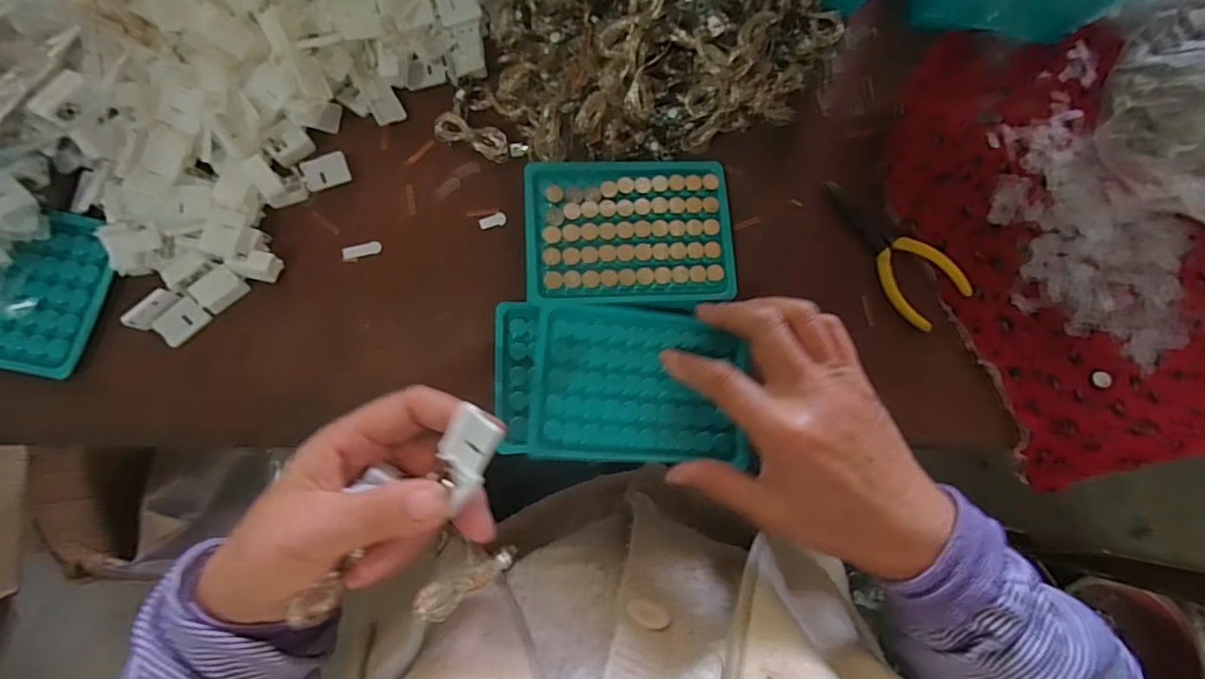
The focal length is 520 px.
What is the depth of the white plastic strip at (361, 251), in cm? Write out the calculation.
Edge pixels: (341, 256), (382, 247)
Actual span parallel to the image plane ≈ 2.7 cm
Span in the image = √((382 - 341)² + (256 - 247)²) = 42 px
Distance = focal length × actual span / span in the image = 520 × 2.7 / 42 = 33.4 cm
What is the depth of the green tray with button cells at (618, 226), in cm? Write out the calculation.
Edge pixels: (525, 234), (732, 234)
Actual span parallel to the image plane ≈ 13.4 cm
Span in the image = 732 - 525 = 207 px
Distance = focal length × actual span / span in the image = 520 × 13.4 / 207 = 33.7 cm
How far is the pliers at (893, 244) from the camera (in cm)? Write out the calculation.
Edge pixels: (825, 184), (972, 295)
Actual span parallel to the image plane ≈ 13.0 cm
Span in the image = √((972 - 825)² + (295 - 184)²) = 184 px
Distance = focal length × actual span / span in the image = 520 × 13.0 / 184 = 36.7 cm
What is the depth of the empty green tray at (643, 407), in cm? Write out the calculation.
Edge pixels: (527, 446), (750, 448)
Actual span parallel to the image plane ≈ 13.7 cm
Span in the image = √((750 - 527)² + (448 - 446)²) = 223 px
Distance = focal length × actual span / span in the image = 520 × 13.7 / 223 = 31.9 cm
